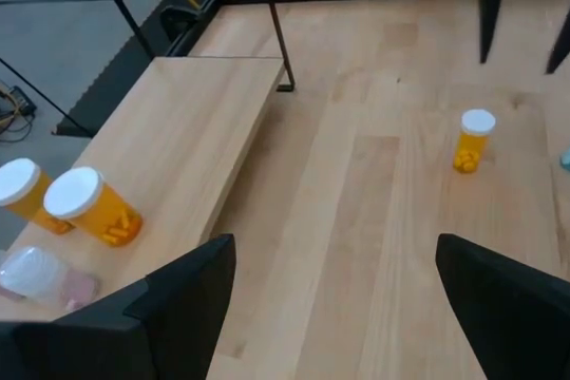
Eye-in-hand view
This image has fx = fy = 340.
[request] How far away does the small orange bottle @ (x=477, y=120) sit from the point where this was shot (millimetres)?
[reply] 285
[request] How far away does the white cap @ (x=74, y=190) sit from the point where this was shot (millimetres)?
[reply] 260
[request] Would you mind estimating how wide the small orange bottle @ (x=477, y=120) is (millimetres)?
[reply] 23
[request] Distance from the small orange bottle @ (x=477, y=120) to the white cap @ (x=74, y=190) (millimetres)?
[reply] 328
